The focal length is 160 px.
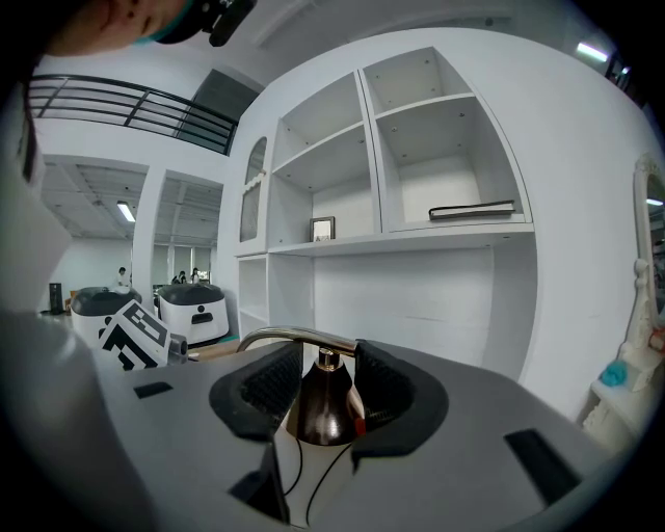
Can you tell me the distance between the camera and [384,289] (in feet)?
1.776

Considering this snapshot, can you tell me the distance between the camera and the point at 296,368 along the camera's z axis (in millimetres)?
95

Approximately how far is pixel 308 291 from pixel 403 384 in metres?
0.658

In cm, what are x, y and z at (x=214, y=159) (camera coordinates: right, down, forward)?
(-160.4, -141.7, 161.0)

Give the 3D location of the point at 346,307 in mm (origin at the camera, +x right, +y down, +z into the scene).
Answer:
(60, 181, 629)

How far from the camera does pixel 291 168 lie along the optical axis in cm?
52.7

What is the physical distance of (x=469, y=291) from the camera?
38.0cm

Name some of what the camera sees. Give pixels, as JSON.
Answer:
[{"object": "bronze cap", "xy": [319, 410]}]

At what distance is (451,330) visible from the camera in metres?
0.401

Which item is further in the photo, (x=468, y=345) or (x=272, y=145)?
(x=272, y=145)

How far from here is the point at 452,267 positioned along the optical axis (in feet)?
1.359

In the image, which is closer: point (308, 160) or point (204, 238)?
point (308, 160)

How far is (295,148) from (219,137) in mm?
2453

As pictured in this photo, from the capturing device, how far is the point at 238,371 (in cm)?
6.0

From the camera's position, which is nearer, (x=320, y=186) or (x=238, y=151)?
(x=320, y=186)

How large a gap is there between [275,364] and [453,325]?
54.2 centimetres

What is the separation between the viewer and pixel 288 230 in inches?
24.18

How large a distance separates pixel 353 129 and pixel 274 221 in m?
0.404
